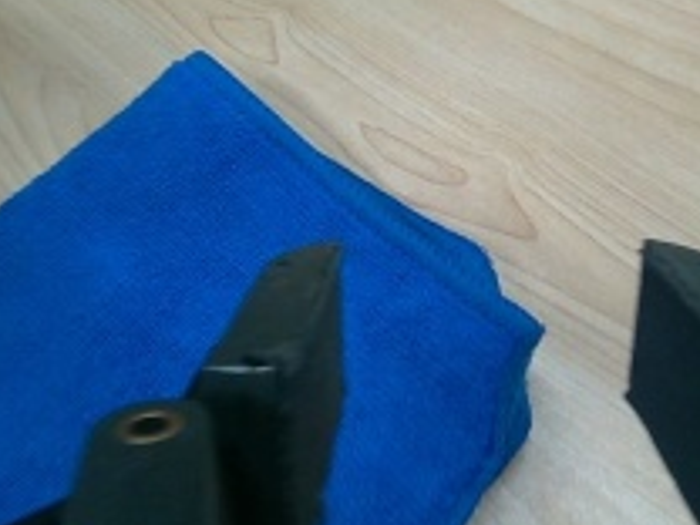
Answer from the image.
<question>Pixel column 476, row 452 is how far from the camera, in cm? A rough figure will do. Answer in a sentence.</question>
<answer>The camera is separated from pixel column 476, row 452 by 17 cm.</answer>
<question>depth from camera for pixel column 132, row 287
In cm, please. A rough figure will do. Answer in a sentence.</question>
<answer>Pixel column 132, row 287 has a depth from the camera of 20 cm.</answer>
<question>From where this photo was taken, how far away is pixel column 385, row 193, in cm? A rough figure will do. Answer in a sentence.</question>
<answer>From where the picture was taken, pixel column 385, row 193 is about 20 cm away.</answer>
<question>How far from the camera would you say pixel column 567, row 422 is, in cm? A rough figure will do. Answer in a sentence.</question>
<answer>The distance from the camera to pixel column 567, row 422 is 17 cm.</answer>
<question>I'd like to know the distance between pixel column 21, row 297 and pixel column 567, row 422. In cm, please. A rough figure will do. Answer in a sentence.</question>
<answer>distance from pixel column 21, row 297 to pixel column 567, row 422 is roughly 14 cm</answer>
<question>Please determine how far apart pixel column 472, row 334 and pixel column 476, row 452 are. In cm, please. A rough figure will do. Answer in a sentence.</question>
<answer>From pixel column 472, row 334 to pixel column 476, row 452 it is 3 cm.</answer>
